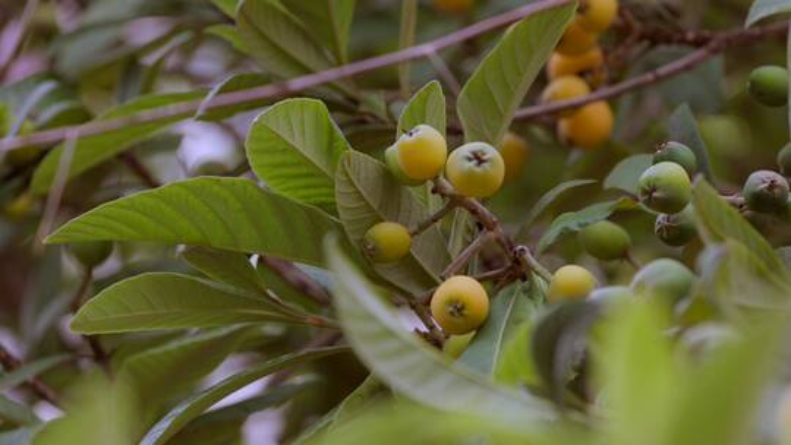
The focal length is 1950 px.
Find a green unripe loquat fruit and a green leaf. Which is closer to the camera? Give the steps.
Green unripe loquat fruit: pixel (664, 280), depth ~ 82.3 cm
Green leaf: pixel (208, 218), depth ~ 96.1 cm
Compare the depths: 82.3 < 96.1
Closer: green unripe loquat fruit
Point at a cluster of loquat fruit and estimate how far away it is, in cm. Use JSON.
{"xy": [466, 182], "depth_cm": 92.7}
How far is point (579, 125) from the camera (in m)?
1.270
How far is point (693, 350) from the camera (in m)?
0.739
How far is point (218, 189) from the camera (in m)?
0.954
